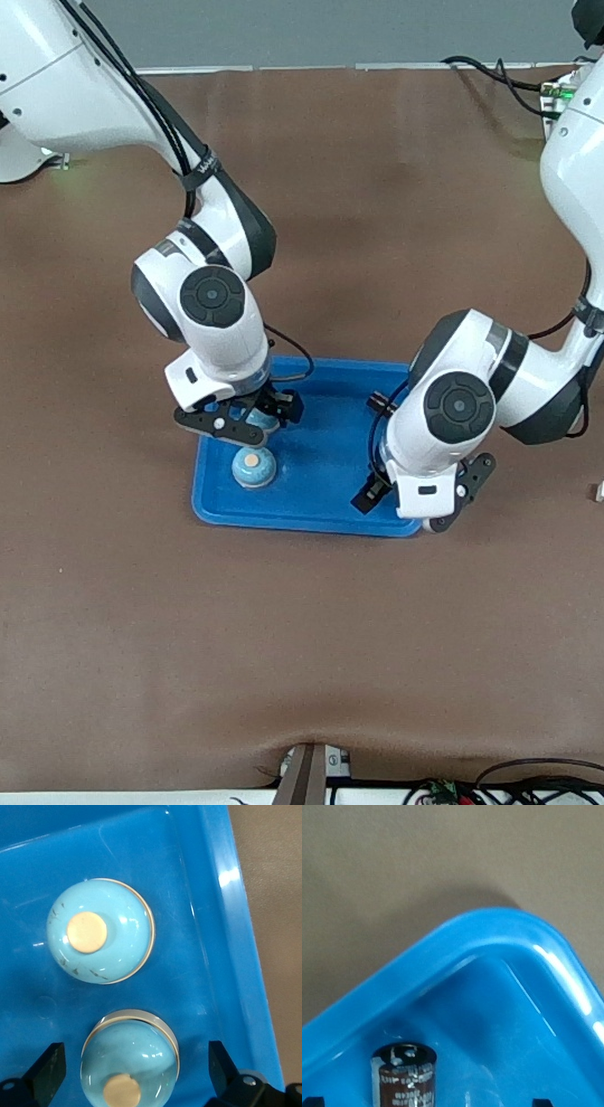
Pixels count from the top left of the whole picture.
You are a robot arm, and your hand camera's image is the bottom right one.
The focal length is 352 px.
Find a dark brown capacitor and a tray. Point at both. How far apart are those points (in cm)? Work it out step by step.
Dark brown capacitor: at (403, 1101), depth ≈ 15.1 cm
Tray: at (520, 928), depth ≈ 13.1 cm
Difference across the image ≈ 8.5 cm
Depth difference = 15.1 − 13.1 = 2.0 cm
Distance = √(difference across the image² + depth difference²) = √(8.5² + 2.0²) = 8.7 cm
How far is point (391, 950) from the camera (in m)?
0.165
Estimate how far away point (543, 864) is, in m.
0.155
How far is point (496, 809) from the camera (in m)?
0.149
